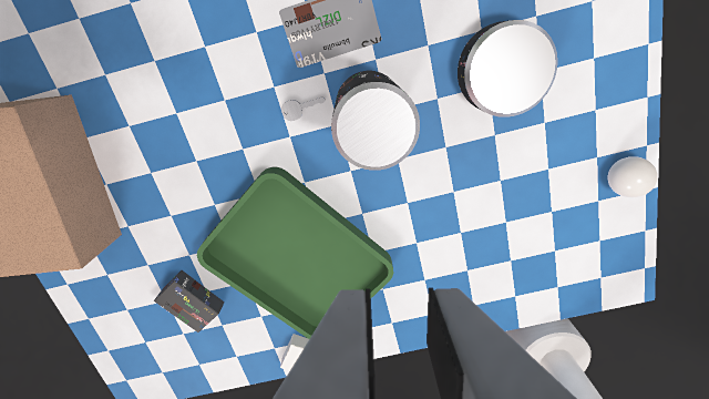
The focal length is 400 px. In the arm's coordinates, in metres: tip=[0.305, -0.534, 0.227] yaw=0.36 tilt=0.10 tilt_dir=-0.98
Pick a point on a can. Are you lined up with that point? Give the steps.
Can: at (373, 121)
Where the gripper would land: (367, 142)
Error right in the picture ≈ 0.005 m
Error up in the picture ≈ 0.016 m
Picture right, in the arm's axes = (cos(yaw), sin(yaw)) = (cos(0.36), sin(0.36)) = (0.936, 0.352)
Picture up, in the arm's axes = (-sin(yaw), cos(yaw)) = (-0.352, 0.936)
Move = error right × picture right + error up × picture up = 0.005 × (0.936, 0.352) + 0.016 × (-0.352, 0.936) = (-0.001, 0.017) m
Target = tip + move = (0.305, -0.534) + (-0.001, 0.017) = (0.304, -0.517) m
Distance to move = √((-0.001)² + 0.017²) = 0.017 m
Lined up (within 0.02 m)? 0.017 < 0.02, so yes
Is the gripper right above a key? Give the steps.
Key: at (298, 108)
Where the gripper would land: (367, 142)
Error right in the picture ≈ -0.064 m
Error up in the picture ≈ 0.009 m
Picture right, in the arm's axes = (cos(yaw), sin(yaw)) = (cos(0.36), sin(0.36)) = (0.936, 0.352)
Picture up, in the arm's axes = (-sin(yaw), cos(yaw)) = (-0.352, 0.936)
Move = error right × picture right + error up × picture up = -0.064 × (0.936, 0.352) + 0.009 × (-0.352, 0.936) = (-0.063, -0.014) m
Target = tip + move = (0.305, -0.534) + (-0.063, -0.014) = (0.242, -0.548) m
Distance to move = √((-0.063)² + (-0.014)²) = 0.065 m
Lined up (within 0.02 m)? 0.065 ≥ 0.02, so no
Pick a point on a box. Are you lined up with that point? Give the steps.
Box: at (50, 190)
Where the gripper would land: (367, 142)
Error right in the picture ≈ -0.282 m
Error up in the picture ≈ -0.046 m
Picture right, in the arm's axes = (cos(yaw), sin(yaw)) = (cos(0.36), sin(0.36)) = (0.936, 0.352)
Picture up, in the arm's axes = (-sin(yaw), cos(yaw)) = (-0.352, 0.936)
Move = error right × picture right + error up × picture up = -0.282 × (0.936, 0.352) + (-0.046) × (-0.352, 0.936) = (-0.248, -0.142) m
Target = tip + move = (0.305, -0.534) + (-0.248, -0.142) = (0.057, -0.676) m
Distance to move = √((-0.248)² + (-0.142)²) = 0.286 m
Lined up (within 0.02 m)? 0.286 ≥ 0.02, so no
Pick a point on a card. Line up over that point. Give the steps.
Card: at (329, 28)
Where the gripper would land: (367, 142)
Error right in the picture ≈ -0.030 m
Error up in the picture ≈ 0.083 m
Picture right, in the arm's axes = (cos(yaw), sin(yaw)) = (cos(0.36), sin(0.36)) = (0.936, 0.352)
Picture up, in the arm's axes = (-sin(yaw), cos(yaw)) = (-0.352, 0.936)
Move = error right × picture right + error up × picture up = -0.030 × (0.936, 0.352) + 0.083 × (-0.352, 0.936) = (-0.057, 0.067) m
Target = tip + move = (0.305, -0.534) + (-0.057, 0.067) = (0.248, -0.467) m
Distance to move = √((-0.057)² + 0.067²) = 0.088 m
Lined up already (within 0.02 m)? 0.088 ≥ 0.02, so no
